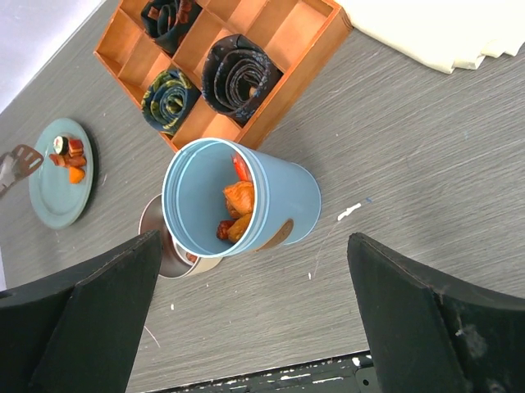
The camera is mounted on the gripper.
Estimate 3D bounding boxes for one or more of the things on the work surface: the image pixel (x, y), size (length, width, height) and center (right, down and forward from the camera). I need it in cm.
- light blue plastic container: [193, 205], [10.7, 10.4, 15.0], [-0.9, 0.5, 34.7] cm

